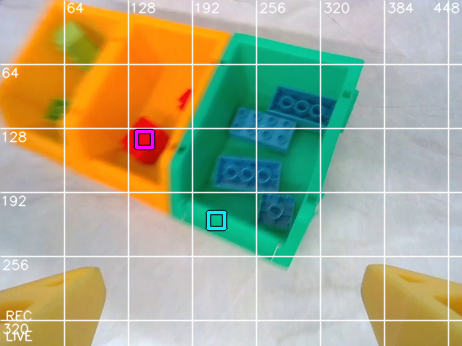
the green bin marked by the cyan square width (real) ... 4.7 inches
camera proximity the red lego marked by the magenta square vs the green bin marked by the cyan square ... The green bin
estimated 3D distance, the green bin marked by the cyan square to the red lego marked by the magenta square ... 4.9 inches
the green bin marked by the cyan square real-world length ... 7.1 inches
